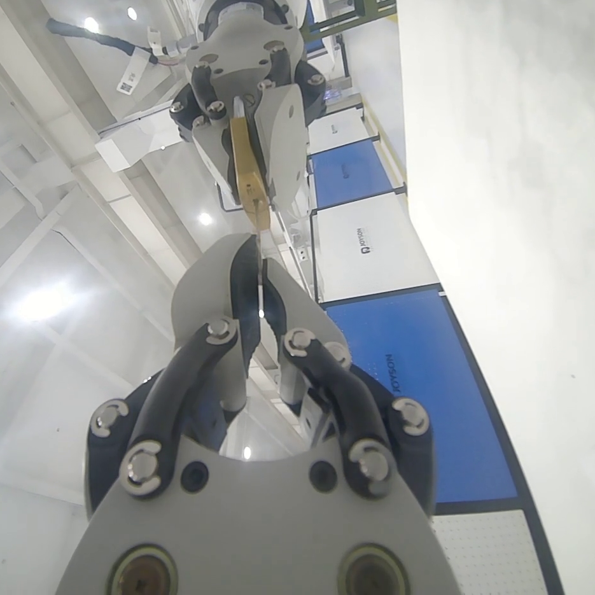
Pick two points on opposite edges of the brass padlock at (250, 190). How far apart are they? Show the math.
Physical size ≈ 5.1 cm
Endpoints: (231, 118), (262, 231)
Size in pixels = √((262 - 231)² + (231 - 118)²) = 117 px
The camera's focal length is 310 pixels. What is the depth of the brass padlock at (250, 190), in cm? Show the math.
Distance = focal length · physical size / size in pixels = 310 · 5.1 / 117 = 13.5 cm
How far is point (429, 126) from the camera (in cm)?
46.6
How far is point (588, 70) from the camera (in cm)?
16.2
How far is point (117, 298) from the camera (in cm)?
364.1
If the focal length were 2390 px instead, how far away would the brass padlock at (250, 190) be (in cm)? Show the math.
Distance = focal length · physical size / size in pixels = 2390 · 5.1 / 117 = 104.2 cm
